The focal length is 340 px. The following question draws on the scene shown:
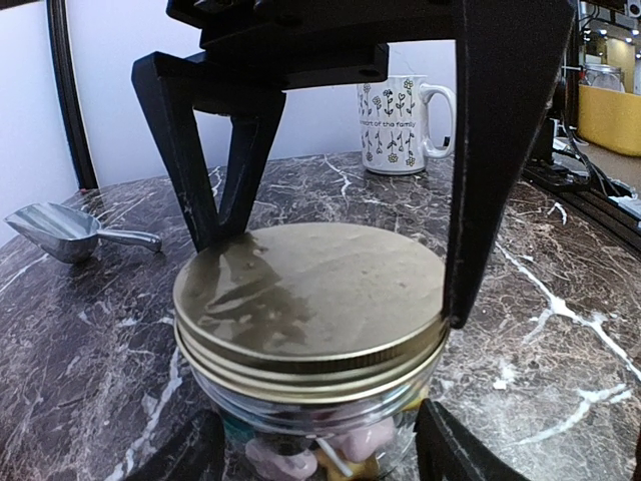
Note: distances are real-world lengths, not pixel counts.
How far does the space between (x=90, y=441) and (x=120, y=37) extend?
667 mm

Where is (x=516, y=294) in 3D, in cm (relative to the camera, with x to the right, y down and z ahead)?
(12.4, 3.2, 18.4)

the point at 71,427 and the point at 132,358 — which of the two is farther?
the point at 132,358

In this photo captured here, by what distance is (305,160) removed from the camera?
509 mm

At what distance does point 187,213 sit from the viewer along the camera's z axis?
0.114 metres

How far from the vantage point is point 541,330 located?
15.3 cm

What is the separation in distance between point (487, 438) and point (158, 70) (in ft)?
0.581

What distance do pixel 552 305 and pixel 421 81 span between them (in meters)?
0.288

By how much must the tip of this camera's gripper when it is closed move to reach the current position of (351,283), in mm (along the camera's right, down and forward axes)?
(8, -43, 1)

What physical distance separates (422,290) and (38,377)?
0.214 m

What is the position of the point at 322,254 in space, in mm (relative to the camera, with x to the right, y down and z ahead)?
(3, 4, 111)

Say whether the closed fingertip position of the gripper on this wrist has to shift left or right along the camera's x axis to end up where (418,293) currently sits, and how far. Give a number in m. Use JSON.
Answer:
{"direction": "right", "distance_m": 0.025}

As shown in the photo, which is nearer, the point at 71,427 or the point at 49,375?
the point at 71,427

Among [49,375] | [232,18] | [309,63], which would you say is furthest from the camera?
[49,375]

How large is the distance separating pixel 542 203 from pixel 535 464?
28.0 cm

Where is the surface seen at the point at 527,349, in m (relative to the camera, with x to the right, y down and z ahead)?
(0.108, 0.054, 0.144)

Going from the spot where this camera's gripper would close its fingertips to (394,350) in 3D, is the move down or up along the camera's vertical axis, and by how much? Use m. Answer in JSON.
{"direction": "up", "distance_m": 0.031}

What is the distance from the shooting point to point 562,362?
5.16 inches

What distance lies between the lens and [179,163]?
0.349 ft

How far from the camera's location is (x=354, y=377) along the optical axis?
0.222 ft

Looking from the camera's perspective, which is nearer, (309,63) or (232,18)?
(232,18)

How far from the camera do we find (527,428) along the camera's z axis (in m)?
0.107

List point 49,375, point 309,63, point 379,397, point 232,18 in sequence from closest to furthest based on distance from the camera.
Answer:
point 379,397
point 232,18
point 309,63
point 49,375

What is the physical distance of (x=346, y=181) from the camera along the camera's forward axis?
400 millimetres

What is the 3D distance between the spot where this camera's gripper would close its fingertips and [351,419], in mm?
25

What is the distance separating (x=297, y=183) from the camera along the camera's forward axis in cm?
40.9

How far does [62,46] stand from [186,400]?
71.6 cm
